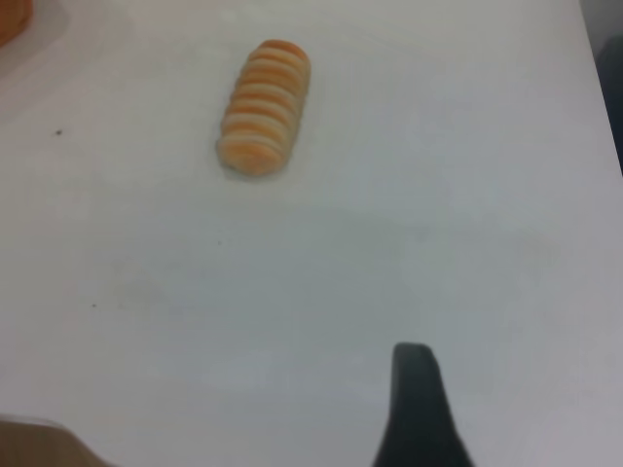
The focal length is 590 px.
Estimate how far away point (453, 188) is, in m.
0.524
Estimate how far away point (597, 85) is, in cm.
60.6
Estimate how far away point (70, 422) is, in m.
0.398
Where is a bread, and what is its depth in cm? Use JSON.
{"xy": [263, 114], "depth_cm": 49.4}
